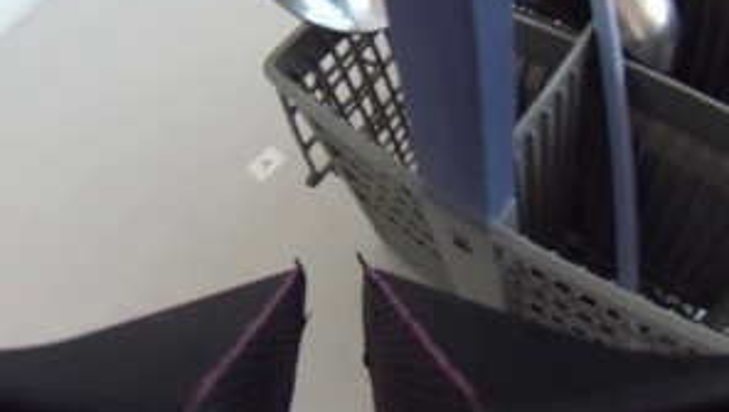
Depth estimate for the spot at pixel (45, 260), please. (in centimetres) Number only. 30.3
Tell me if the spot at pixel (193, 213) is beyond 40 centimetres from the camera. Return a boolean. false
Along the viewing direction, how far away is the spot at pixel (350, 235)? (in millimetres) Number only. 258
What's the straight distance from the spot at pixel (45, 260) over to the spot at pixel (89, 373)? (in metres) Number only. 0.307
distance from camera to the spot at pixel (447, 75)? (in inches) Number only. 4.0
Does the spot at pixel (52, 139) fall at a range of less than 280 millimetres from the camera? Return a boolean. false
